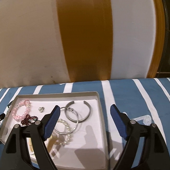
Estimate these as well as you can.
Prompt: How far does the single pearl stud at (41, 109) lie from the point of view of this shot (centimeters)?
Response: Roughly 20.1 cm from the viewpoint.

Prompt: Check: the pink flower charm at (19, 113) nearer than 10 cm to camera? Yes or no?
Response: No.

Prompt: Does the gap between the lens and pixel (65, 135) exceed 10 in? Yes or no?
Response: No.

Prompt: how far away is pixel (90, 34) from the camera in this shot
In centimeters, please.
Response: 20.8 cm.

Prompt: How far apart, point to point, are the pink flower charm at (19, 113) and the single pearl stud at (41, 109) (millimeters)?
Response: Approximately 97 mm.

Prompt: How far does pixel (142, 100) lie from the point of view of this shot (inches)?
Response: Estimated at 8.0 in.

